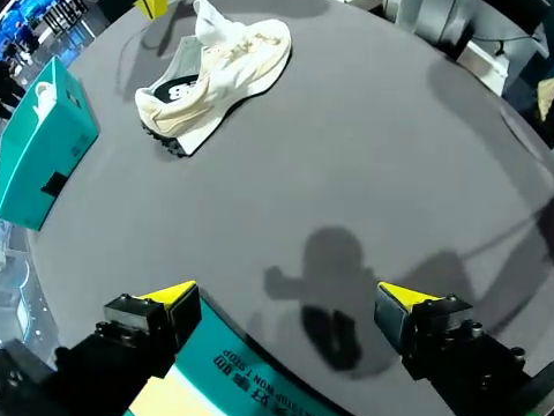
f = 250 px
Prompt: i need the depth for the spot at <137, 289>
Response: approx. 308 mm

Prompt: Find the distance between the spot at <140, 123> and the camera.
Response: approx. 389 mm

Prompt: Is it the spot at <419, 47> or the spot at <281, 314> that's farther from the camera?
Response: the spot at <419, 47>

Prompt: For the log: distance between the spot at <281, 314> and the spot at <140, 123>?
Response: approx. 404 mm

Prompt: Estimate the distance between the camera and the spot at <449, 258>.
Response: approx. 256 mm

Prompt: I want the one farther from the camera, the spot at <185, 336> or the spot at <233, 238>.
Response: the spot at <233, 238>

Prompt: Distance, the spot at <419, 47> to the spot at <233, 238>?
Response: approx. 490 mm

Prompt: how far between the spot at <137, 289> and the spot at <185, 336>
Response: approx. 288 mm

